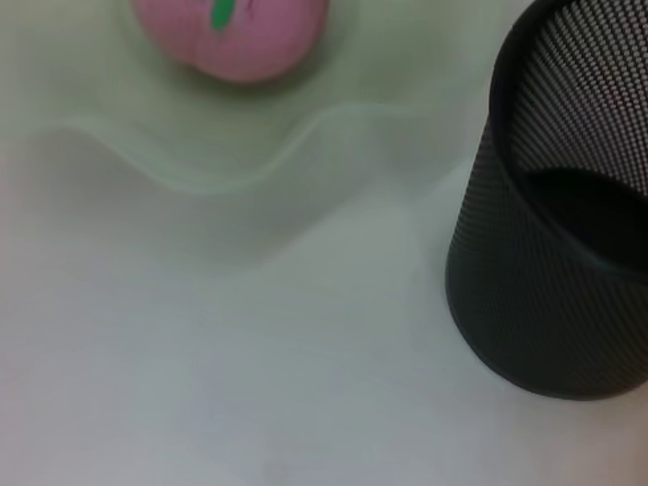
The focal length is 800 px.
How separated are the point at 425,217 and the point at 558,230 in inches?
4.59

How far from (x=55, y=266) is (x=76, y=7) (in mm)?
100

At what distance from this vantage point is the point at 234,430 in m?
0.249

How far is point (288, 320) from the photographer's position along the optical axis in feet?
0.862

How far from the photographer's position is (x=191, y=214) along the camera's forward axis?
0.916ft

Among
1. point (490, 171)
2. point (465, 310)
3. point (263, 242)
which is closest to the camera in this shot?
point (490, 171)

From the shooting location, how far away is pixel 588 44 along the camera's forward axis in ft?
0.673

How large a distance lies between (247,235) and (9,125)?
8.0 cm

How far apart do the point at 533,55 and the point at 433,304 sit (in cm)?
9.7

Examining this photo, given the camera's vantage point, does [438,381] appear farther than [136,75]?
No

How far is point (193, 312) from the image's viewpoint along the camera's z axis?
10.42 inches

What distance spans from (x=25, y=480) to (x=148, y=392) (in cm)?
4.3

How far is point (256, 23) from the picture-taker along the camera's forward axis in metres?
0.259

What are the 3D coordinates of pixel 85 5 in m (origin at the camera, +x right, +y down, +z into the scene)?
(-0.088, -0.088, 0.307)

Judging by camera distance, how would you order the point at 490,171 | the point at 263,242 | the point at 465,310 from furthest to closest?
the point at 263,242
the point at 465,310
the point at 490,171

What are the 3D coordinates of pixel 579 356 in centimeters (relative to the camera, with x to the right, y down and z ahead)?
(6.7, 3.0, 20.9)

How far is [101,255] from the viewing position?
0.898ft

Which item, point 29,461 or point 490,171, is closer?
point 490,171

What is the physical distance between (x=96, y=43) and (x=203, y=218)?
0.266 ft

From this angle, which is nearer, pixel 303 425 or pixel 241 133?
pixel 303 425

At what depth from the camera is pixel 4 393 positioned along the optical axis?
0.256 m

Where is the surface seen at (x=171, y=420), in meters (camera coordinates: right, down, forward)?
(-0.047, 0.055, 0.251)

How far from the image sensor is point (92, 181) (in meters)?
0.285
